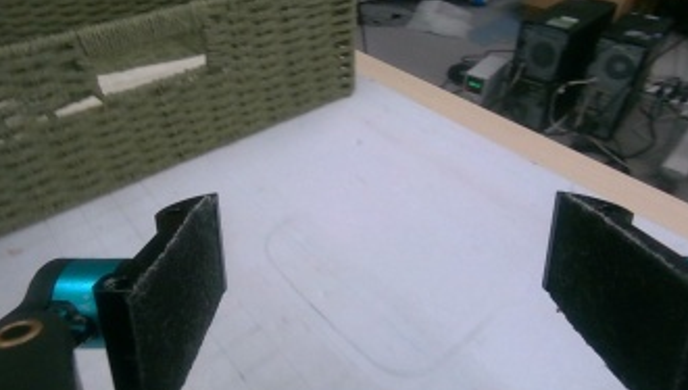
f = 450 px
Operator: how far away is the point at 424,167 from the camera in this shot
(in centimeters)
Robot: 37.7 cm
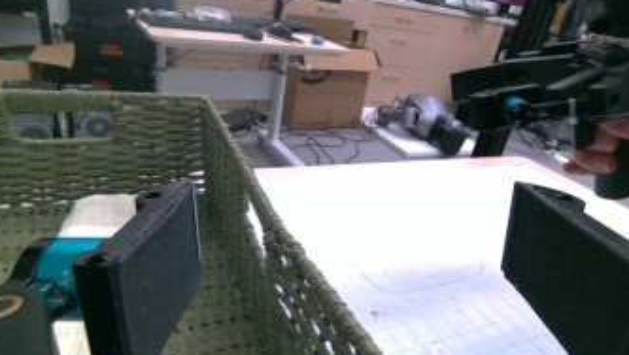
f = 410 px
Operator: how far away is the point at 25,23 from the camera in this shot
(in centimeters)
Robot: 253.1 cm
